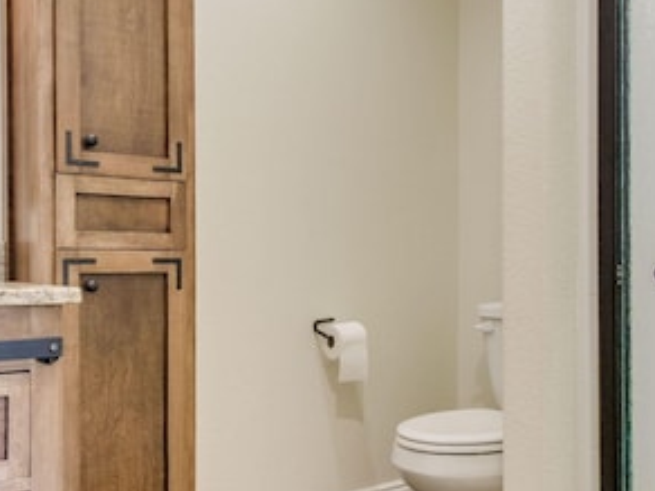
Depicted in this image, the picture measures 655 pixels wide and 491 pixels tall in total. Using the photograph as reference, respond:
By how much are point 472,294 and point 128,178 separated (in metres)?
1.76

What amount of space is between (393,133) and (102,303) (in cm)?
161

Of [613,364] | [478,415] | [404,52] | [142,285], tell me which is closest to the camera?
[613,364]

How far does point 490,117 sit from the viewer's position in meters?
3.18

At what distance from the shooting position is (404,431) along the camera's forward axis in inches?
93.5

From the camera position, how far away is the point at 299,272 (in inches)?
109

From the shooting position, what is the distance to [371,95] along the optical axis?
304 centimetres

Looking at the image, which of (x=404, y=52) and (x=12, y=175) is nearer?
(x=12, y=175)

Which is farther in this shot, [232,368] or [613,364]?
[232,368]

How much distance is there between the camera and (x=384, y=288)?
3.04 metres

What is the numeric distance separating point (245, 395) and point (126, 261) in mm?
884

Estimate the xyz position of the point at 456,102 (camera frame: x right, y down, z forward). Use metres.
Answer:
(0.54, -0.60, 3.33)

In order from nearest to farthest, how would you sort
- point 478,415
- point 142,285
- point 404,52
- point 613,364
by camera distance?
point 613,364 < point 142,285 < point 478,415 < point 404,52

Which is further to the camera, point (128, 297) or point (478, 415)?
point (478, 415)

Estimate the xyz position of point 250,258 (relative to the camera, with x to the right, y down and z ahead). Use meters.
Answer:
(-0.27, 0.05, 2.64)

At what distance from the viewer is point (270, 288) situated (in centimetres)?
269

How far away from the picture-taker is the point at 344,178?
2.93m

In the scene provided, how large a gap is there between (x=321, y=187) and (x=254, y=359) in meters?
0.69

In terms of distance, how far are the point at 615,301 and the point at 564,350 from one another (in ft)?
0.48

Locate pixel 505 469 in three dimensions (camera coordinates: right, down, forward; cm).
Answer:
(40, 50, 169)

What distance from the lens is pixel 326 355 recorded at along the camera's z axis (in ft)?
9.21

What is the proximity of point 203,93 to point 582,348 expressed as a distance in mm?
1495

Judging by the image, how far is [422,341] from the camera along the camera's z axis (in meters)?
3.15
